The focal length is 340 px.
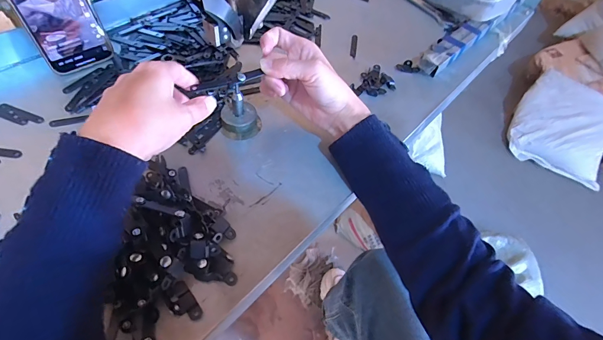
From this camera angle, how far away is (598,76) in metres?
1.659

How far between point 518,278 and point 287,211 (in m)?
1.170

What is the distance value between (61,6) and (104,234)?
12.71 inches

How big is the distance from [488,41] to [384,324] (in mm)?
478

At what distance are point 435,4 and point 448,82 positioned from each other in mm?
195

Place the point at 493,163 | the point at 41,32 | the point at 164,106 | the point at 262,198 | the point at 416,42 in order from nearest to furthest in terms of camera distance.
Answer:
the point at 164,106 < the point at 262,198 < the point at 41,32 < the point at 416,42 < the point at 493,163

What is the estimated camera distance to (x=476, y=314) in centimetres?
26.5

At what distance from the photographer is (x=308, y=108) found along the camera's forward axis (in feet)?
1.198

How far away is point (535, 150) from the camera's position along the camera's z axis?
61.80 inches

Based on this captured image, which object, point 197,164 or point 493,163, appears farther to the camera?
point 493,163

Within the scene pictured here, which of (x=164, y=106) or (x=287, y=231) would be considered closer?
(x=164, y=106)

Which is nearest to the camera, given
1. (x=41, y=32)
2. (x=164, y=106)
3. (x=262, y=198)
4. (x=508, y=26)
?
(x=164, y=106)

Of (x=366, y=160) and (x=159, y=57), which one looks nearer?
(x=366, y=160)

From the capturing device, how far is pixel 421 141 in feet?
4.599

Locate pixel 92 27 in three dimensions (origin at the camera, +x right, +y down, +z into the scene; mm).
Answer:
(-250, -170, 405)

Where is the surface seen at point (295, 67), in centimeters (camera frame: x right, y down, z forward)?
(-0.5, -9.7, 32.3)

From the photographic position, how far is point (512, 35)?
57.5cm

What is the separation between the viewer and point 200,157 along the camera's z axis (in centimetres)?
36.4

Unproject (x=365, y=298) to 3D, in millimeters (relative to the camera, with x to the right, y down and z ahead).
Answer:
(100, 202, 532)

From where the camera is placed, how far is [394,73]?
474 mm

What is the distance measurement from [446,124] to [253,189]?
1.673 meters

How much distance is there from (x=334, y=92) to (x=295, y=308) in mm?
886

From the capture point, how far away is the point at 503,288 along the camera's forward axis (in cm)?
27.2
